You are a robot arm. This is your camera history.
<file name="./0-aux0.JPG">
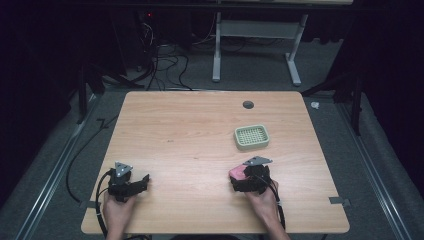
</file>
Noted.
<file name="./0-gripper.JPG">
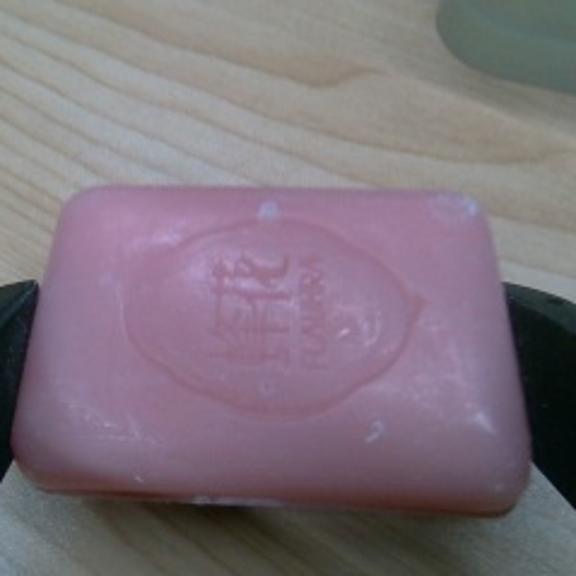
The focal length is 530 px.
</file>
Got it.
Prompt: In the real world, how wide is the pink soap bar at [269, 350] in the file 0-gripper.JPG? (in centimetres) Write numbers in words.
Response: five centimetres

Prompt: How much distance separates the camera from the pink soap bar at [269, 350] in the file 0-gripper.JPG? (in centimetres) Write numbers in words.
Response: seven centimetres

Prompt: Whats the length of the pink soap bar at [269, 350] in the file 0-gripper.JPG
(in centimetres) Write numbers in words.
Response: seven centimetres

